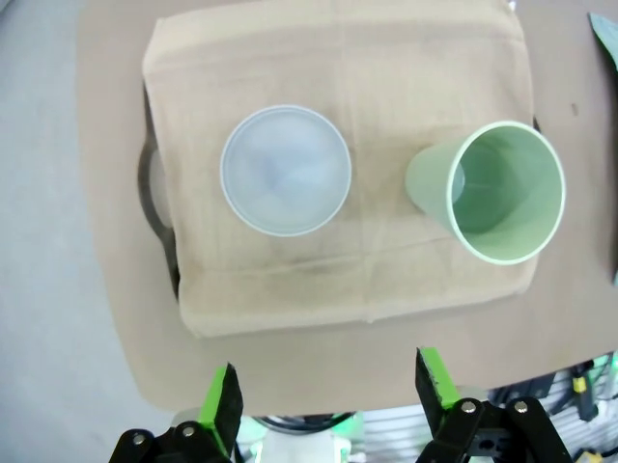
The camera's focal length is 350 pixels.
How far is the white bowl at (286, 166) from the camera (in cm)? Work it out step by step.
Real span: about 12.4 cm
Edge pixels: (220, 170), (351, 170)
Span in the image = 351 - 220 = 131 px
Depth = focal length * real span / span in the image = 350 * 12.4 / 131 = 33.1 cm
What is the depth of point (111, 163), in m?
0.340
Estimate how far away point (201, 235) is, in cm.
36.1
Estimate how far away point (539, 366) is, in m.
0.440
